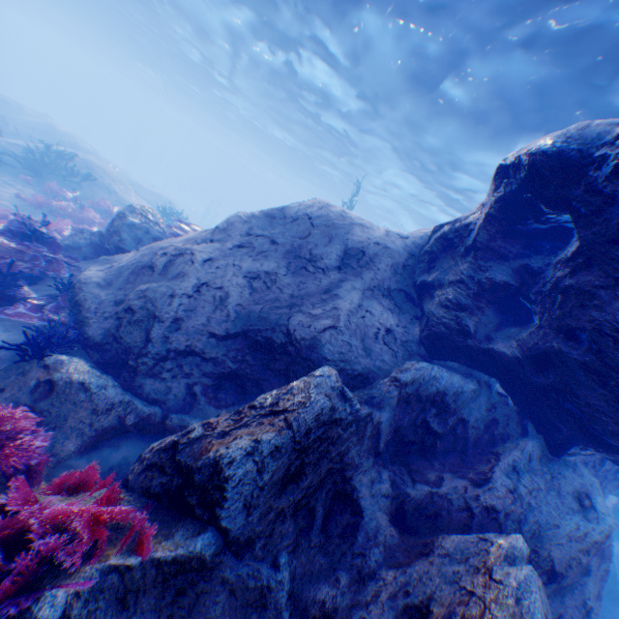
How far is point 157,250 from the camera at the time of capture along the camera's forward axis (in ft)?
20.1

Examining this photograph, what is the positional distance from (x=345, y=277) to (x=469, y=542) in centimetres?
370

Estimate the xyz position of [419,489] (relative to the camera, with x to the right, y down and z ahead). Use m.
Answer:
(1.32, 2.17, 3.72)

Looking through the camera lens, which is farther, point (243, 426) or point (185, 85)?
point (185, 85)

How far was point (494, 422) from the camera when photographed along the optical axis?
4480 mm

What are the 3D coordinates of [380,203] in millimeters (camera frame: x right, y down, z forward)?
(7379, -10993, 32125)

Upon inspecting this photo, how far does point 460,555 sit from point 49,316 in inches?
262

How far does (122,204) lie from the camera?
1494 centimetres

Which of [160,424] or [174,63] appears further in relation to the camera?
[174,63]

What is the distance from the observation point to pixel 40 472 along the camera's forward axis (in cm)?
302

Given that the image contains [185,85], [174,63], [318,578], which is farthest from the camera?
[185,85]

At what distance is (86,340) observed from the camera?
16.5 feet

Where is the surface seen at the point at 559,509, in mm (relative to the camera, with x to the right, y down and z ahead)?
(3001, 2397, 3715)

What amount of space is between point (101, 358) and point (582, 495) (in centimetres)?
710

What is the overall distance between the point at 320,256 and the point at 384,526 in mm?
3930

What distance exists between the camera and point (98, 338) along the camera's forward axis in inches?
196

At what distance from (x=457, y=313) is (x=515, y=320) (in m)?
1.09

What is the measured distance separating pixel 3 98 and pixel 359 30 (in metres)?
24.4

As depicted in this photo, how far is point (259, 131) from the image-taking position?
33.2m

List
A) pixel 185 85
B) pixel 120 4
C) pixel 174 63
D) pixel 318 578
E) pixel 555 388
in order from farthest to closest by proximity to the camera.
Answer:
pixel 185 85
pixel 174 63
pixel 120 4
pixel 555 388
pixel 318 578

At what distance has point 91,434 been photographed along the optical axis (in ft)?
12.8

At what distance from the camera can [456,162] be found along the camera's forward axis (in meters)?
15.8
